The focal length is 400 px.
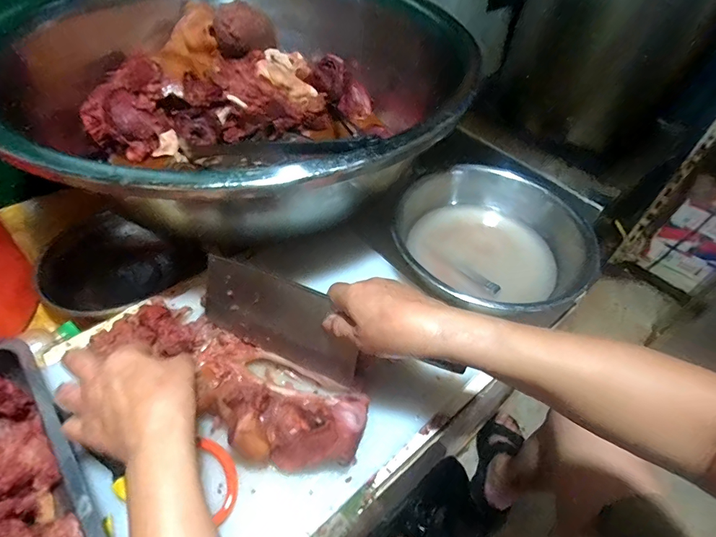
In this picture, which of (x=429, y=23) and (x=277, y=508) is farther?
(x=429, y=23)

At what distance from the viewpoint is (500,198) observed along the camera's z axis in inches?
26.01

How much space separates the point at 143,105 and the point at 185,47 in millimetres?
169

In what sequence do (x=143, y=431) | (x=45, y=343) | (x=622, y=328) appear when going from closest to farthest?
(x=143, y=431)
(x=45, y=343)
(x=622, y=328)

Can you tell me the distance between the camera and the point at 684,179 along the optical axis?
4.860 feet

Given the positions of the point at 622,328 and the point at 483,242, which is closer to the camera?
the point at 483,242

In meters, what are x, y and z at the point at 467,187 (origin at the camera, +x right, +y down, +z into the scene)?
(0.177, -0.131, 0.652)

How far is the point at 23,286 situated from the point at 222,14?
53.9 cm

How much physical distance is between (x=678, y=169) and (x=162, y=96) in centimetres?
166.8

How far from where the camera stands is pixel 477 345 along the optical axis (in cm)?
31.1

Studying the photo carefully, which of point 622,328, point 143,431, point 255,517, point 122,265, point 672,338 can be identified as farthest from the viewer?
point 622,328

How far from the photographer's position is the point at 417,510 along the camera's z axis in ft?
2.52

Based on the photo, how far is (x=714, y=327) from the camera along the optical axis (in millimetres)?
1220

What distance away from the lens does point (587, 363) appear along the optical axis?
31.5 cm

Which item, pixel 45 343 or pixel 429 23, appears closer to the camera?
pixel 45 343

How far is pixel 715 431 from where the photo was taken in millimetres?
281

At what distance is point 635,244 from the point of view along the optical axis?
153.9cm

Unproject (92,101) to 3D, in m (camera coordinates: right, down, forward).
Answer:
(-0.423, -0.266, 0.643)

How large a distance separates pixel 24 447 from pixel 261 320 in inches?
9.33

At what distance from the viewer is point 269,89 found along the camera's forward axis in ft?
2.29

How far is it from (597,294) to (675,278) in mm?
273

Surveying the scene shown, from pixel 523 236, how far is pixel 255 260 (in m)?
0.42

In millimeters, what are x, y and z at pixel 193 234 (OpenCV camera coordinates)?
(-209, -44, 513)
